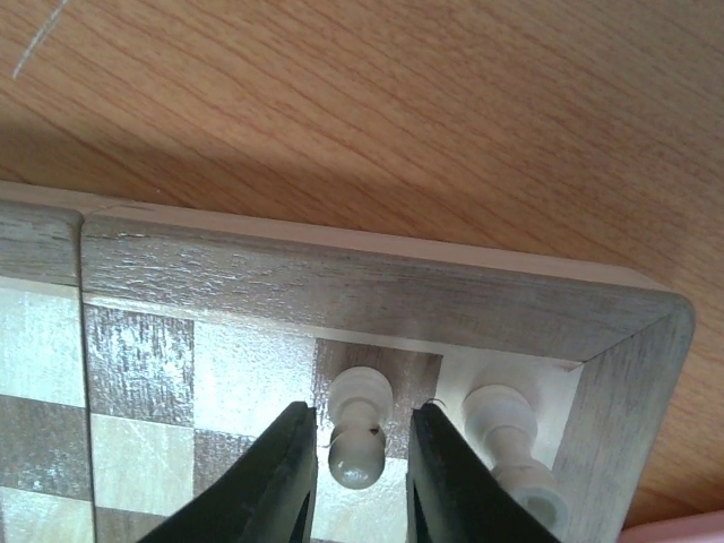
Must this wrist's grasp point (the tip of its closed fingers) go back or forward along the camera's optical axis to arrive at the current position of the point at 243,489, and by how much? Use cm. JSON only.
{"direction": "back", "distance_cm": 3.7}

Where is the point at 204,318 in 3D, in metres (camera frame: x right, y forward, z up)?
(-0.038, 0.105, -0.011)

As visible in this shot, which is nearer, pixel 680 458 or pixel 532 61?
pixel 532 61

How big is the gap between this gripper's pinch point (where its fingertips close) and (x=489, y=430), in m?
0.027

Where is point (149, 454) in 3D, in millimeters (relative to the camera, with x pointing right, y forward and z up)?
(-57, 118, -49)

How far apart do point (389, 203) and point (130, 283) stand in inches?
2.67

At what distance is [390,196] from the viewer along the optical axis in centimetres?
12.0

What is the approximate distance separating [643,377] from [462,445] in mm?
58

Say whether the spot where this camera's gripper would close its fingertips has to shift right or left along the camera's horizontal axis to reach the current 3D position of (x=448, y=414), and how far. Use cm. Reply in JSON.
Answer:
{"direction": "right", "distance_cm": 2.0}

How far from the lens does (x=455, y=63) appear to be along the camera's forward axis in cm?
11.0

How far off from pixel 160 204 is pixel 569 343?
0.114 meters

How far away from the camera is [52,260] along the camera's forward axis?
0.341ft

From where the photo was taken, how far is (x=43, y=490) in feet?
0.407

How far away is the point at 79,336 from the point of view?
109 millimetres

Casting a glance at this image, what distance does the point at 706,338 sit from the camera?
124mm

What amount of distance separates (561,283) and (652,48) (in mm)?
62

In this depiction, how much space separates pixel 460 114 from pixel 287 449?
89 mm

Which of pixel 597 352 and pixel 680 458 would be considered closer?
pixel 597 352

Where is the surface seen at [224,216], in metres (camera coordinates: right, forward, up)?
(-0.037, 0.118, 0.014)

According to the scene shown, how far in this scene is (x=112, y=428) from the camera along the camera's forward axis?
0.381 ft

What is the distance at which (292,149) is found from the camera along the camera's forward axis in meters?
0.118

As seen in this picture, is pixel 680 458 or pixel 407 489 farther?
pixel 680 458

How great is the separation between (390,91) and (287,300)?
5.9 centimetres

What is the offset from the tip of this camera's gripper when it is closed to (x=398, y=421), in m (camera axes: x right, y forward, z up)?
(0.008, 0.015, -0.004)

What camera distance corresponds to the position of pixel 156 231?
101mm
